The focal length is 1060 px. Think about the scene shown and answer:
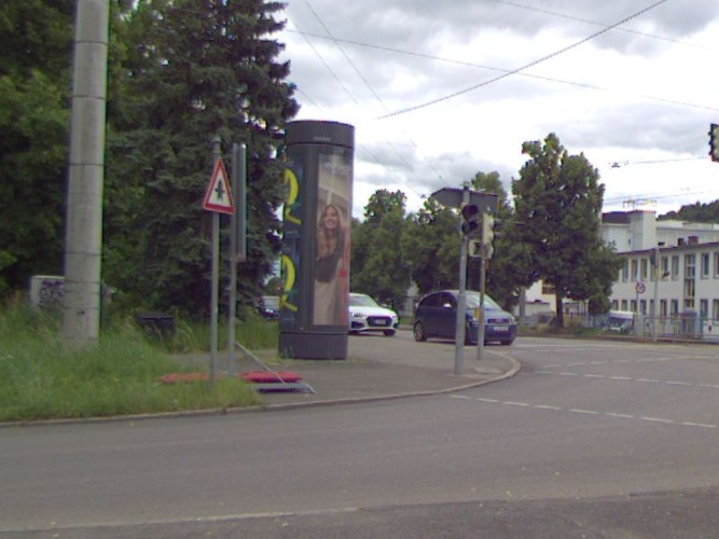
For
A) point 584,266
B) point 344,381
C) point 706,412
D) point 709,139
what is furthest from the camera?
point 584,266

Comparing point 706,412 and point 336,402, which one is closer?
point 706,412

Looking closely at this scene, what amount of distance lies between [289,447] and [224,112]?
19600mm

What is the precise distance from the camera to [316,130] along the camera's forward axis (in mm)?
22598

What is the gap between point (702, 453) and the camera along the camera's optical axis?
362 inches

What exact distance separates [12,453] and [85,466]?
4.20 ft

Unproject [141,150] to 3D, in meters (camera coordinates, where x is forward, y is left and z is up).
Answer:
(28.50, 5.36, 2.91)

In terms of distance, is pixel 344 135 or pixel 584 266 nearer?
pixel 344 135

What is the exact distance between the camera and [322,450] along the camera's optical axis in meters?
9.96

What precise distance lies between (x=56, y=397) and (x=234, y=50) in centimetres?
1744

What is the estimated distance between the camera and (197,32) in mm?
30027

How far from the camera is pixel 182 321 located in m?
27.8

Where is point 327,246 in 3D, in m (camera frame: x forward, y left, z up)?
(22.66, 0.59, 0.47)

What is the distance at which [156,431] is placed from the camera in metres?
11.7

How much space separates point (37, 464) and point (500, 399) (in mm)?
6775

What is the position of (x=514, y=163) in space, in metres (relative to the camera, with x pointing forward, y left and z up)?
(74.93, -11.14, 7.27)

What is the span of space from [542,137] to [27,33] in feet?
140

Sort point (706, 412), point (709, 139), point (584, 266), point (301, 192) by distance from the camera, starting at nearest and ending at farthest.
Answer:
point (706, 412), point (301, 192), point (709, 139), point (584, 266)

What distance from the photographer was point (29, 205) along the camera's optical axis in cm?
3860

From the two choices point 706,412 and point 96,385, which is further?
point 96,385

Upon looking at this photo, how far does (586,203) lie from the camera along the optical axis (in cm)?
7103

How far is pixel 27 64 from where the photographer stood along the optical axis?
34.8 metres

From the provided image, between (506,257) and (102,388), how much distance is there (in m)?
61.4
